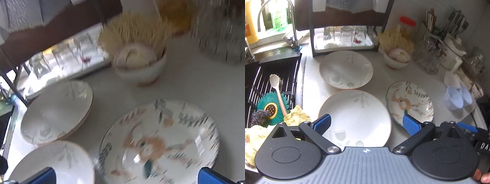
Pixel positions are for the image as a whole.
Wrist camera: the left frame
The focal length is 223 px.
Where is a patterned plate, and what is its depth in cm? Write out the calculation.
Location: (158, 149)
Endpoints: (104, 181), (213, 122)
Size in the image = sqrt((213 - 104)^2 + (181 - 122)^2) = 124 px
Physical size: about 18.8 cm
Depth = focal length * physical size / size in the image = 223 * 18.8 / 124 = 33.8 cm
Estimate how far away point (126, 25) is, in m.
0.449
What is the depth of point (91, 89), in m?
0.479
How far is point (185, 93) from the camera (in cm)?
42.3
